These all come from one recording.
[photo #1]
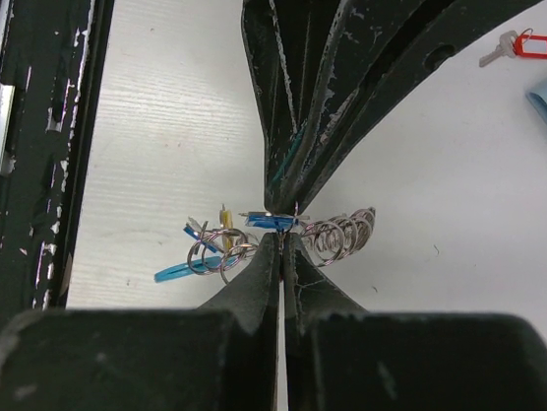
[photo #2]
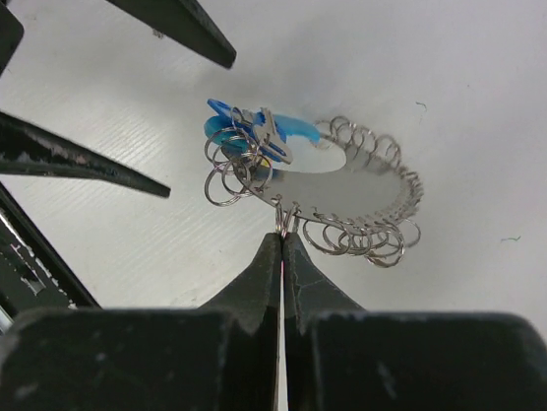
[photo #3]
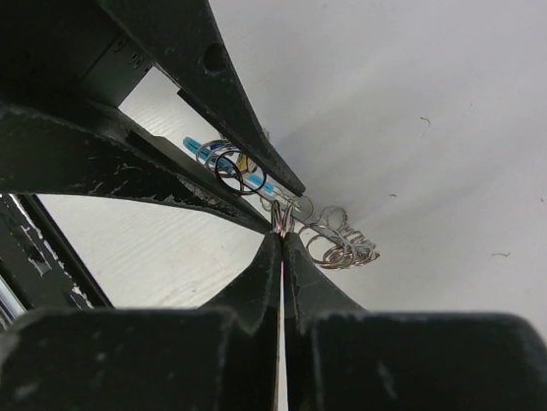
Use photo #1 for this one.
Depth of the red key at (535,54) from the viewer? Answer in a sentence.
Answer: The range from the camera to the red key at (535,54) is 36 centimetres.
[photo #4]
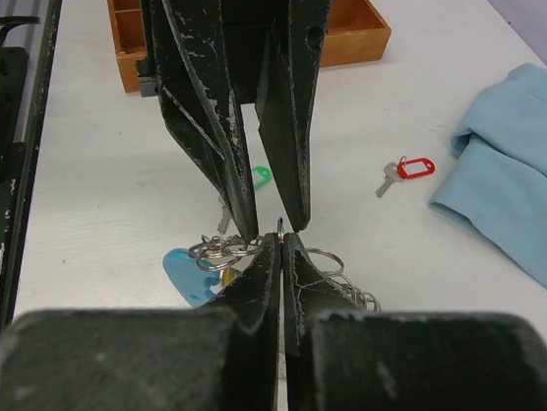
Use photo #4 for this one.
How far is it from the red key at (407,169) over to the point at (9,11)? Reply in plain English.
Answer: Straight-line distance, the red key at (407,169) to the point at (9,11): 55 centimetres.
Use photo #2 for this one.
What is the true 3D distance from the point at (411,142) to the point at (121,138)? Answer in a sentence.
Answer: Measured point to point, the point at (411,142) and the point at (121,138) are 23 centimetres apart.
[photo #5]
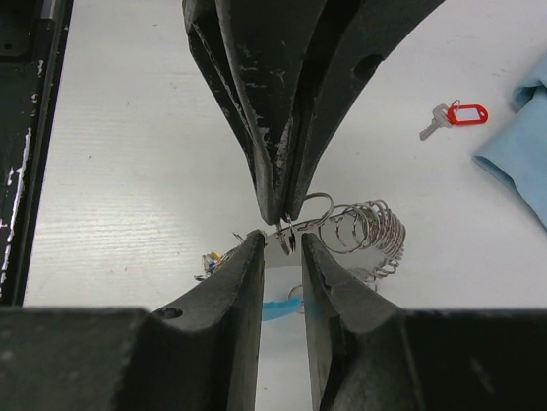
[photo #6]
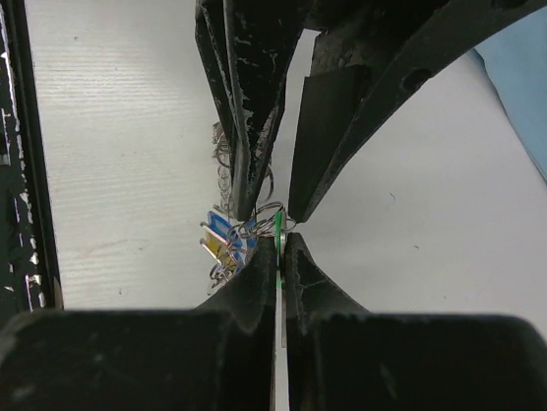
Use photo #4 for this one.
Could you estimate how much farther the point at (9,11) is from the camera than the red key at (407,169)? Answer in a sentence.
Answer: Seen from the camera, the point at (9,11) lies further off than the red key at (407,169) by about 9 centimetres.
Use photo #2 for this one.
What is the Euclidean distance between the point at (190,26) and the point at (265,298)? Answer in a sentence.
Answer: In the real scene, the point at (190,26) and the point at (265,298) are separated by 12 centimetres, point to point.
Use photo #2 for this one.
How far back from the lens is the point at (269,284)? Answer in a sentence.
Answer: Measured from the camera, the point at (269,284) is 9 centimetres away.
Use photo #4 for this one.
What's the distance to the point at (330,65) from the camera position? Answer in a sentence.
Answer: The camera depth at the point at (330,65) is 51 centimetres.
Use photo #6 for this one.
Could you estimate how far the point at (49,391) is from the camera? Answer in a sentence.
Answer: The camera depth at the point at (49,391) is 3 centimetres.
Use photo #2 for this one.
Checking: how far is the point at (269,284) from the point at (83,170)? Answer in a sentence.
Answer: The vector from the point at (269,284) to the point at (83,170) has a length of 8 centimetres.
